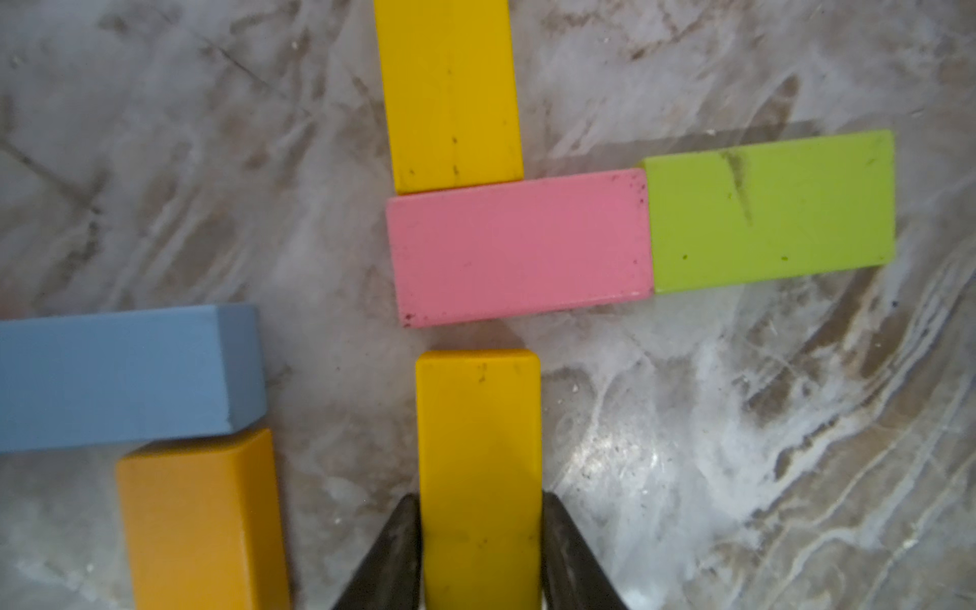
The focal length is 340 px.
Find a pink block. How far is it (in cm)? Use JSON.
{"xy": [519, 247], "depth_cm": 7.8}
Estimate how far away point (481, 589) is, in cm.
8.3
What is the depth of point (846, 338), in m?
0.10
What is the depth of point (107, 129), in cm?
8.7
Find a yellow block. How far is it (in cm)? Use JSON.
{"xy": [479, 423], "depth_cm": 8.0}
